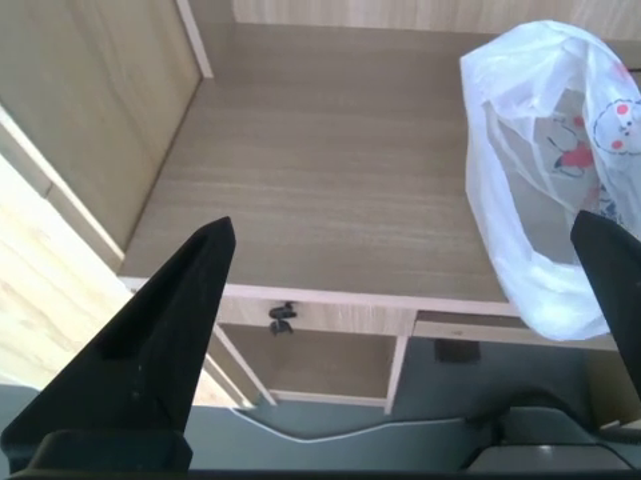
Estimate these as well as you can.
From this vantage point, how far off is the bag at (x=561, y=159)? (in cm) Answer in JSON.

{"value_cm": 51.2}

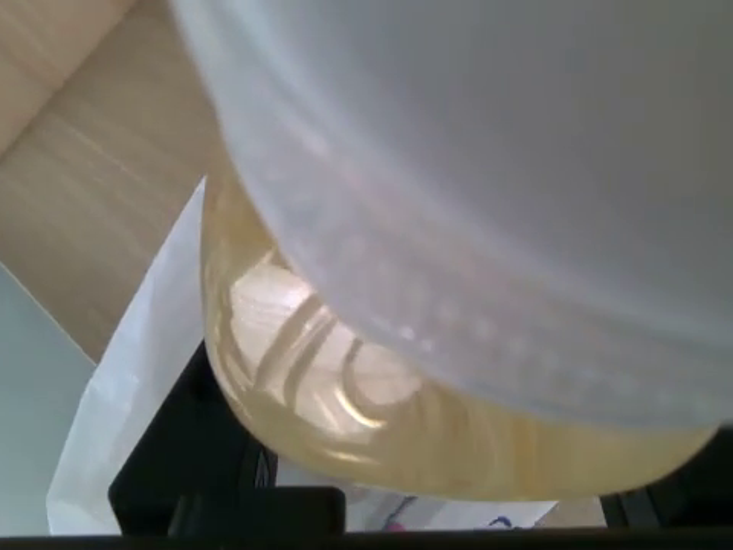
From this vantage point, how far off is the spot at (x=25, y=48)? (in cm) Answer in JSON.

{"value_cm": 46.4}

